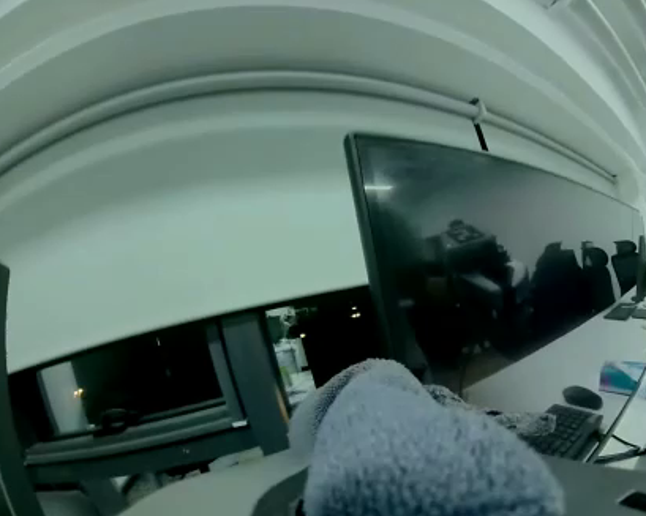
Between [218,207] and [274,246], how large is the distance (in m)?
0.147

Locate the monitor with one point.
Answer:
(517, 276)

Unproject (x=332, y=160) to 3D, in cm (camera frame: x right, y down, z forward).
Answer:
(1.6, -24.0, 59.5)

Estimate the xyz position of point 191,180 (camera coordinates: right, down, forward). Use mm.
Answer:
(-289, -174, 530)

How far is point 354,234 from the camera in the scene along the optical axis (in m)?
0.560

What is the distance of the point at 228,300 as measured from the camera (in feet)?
1.591

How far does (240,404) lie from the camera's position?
49.3 cm

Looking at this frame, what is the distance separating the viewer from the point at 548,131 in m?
0.802

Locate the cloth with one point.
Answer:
(422, 496)

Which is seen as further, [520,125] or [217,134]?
[520,125]

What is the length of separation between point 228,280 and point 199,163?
27.4cm

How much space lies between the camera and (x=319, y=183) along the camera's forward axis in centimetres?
57.5

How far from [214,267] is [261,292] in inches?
4.30

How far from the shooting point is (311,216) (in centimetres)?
55.3

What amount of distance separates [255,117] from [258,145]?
3.46 inches

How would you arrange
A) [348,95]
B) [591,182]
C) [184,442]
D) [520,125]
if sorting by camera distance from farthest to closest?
[591,182]
[520,125]
[348,95]
[184,442]

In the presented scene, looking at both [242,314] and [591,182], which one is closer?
[242,314]

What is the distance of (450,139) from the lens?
0.699 metres

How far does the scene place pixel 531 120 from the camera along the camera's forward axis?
0.764 m
